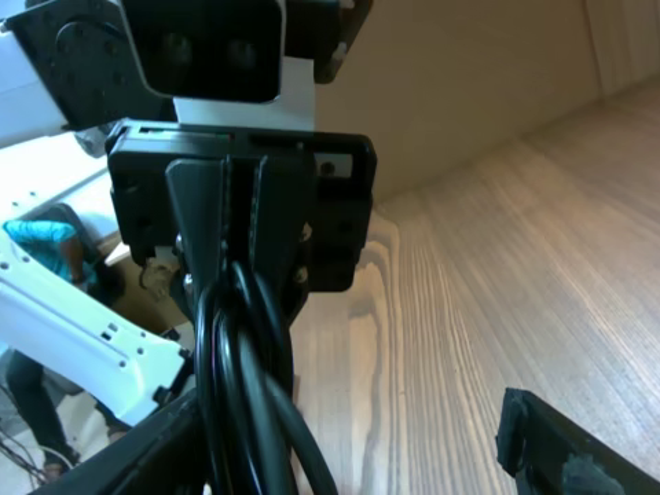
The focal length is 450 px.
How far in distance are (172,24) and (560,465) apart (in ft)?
0.47

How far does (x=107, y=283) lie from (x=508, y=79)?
238.6 centimetres

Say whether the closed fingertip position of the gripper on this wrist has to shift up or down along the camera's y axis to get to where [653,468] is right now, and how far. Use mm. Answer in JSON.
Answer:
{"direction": "down", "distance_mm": 124}

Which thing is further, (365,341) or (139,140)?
(365,341)

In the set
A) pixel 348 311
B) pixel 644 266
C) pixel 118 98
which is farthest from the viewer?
pixel 348 311

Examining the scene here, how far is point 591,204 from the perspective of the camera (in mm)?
561

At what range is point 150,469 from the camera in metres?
0.07

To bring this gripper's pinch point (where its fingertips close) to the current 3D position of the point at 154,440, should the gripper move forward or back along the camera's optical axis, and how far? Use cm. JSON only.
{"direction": "back", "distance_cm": 2.3}

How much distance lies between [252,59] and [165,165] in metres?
0.05

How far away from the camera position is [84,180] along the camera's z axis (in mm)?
2503

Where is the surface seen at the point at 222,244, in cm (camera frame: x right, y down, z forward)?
(-3.1, -0.1, 13.4)

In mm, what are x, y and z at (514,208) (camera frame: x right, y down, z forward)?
(276, -58, 642)

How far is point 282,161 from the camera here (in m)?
0.15

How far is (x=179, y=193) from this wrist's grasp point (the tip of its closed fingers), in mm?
85

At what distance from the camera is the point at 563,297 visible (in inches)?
18.24

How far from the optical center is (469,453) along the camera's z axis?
383 mm

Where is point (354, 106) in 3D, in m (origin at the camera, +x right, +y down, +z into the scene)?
(0.045, -0.253, 0.799)

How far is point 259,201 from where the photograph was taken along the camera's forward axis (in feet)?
0.46

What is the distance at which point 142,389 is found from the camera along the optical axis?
0.37m

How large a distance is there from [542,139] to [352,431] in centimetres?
60.4

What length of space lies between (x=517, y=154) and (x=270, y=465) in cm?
79.5

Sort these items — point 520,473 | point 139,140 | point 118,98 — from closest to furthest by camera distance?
point 520,473, point 139,140, point 118,98

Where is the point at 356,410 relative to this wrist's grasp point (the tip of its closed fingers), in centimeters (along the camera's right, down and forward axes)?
(2.4, 14.6, 39.8)

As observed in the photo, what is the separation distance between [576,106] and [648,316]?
523 mm

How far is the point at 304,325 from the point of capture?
0.68 meters

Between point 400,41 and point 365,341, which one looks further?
point 400,41

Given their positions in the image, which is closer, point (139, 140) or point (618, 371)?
point (139, 140)
